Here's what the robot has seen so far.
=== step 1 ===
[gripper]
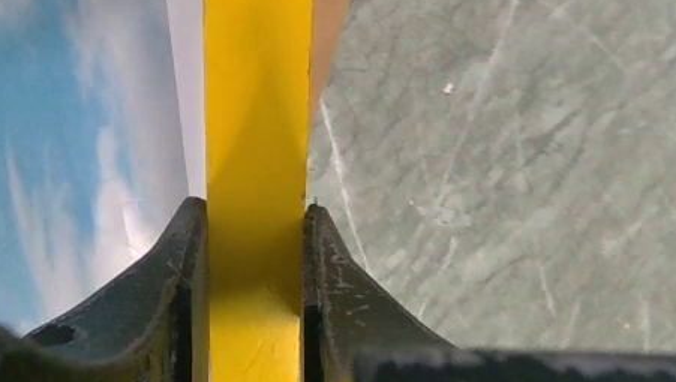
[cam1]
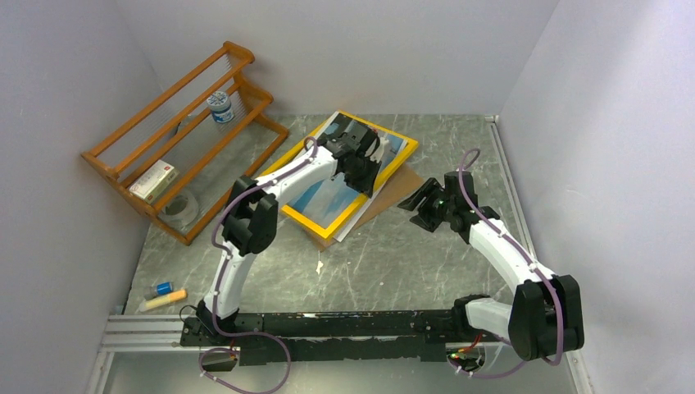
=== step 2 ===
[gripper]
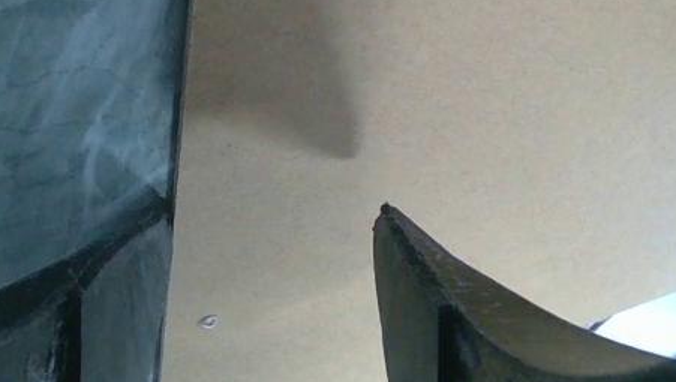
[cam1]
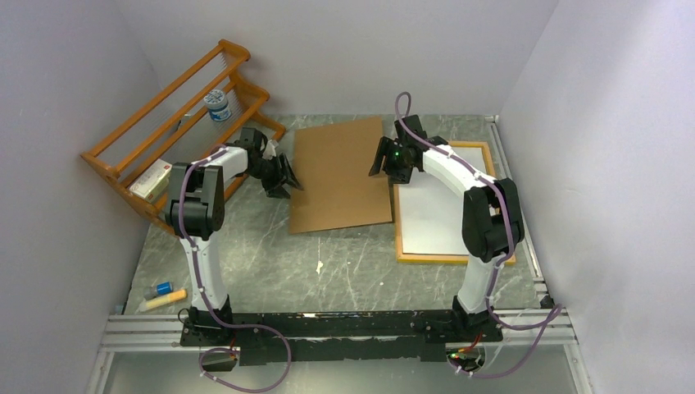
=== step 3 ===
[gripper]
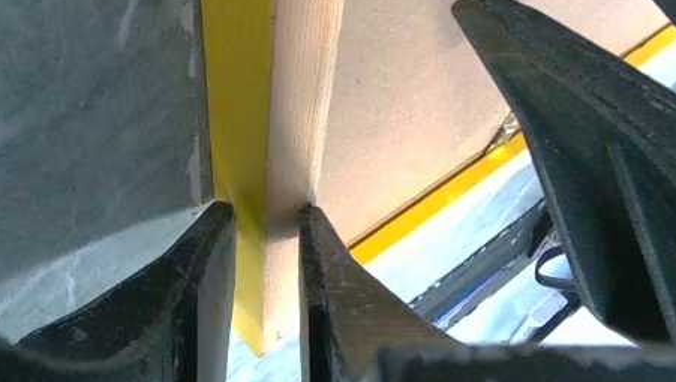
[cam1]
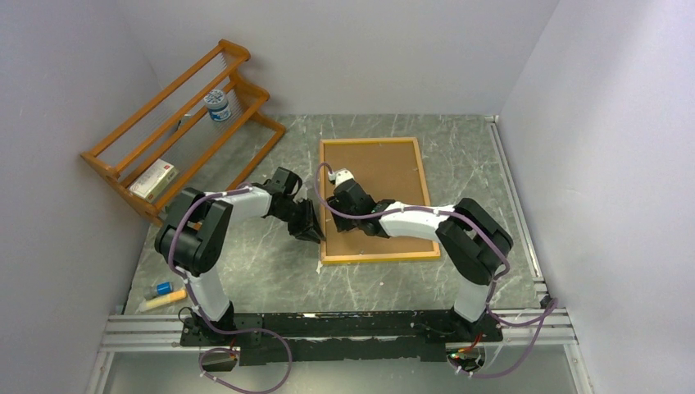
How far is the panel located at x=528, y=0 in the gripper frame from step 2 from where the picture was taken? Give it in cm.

About 15.4 cm.

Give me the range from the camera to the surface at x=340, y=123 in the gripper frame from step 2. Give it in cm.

About 15.2 cm.

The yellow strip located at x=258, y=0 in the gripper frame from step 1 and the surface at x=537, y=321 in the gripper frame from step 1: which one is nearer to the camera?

The yellow strip located at x=258, y=0 in the gripper frame from step 1.

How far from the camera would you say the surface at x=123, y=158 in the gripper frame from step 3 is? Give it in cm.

About 12.2 cm.

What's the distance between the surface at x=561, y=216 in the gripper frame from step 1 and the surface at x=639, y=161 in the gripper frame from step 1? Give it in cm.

About 4.2 cm.

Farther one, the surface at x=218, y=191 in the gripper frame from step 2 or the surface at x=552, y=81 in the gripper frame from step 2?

The surface at x=552, y=81 in the gripper frame from step 2.

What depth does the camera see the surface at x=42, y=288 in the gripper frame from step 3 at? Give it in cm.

About 13.3 cm.

